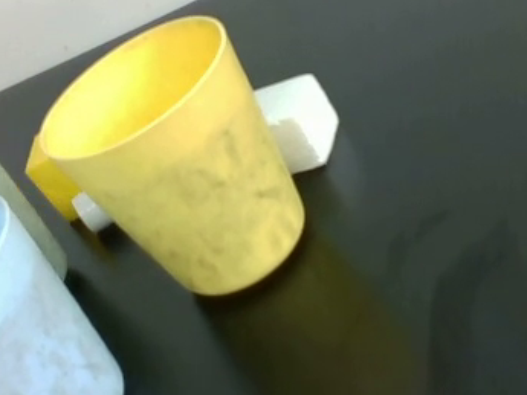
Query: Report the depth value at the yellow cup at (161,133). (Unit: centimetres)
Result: The camera is 30.3 centimetres from the yellow cup at (161,133).
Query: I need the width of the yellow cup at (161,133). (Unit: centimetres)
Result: Roughly 6.7 centimetres.
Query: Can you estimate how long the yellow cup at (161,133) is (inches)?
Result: I'd say 4.2 inches.
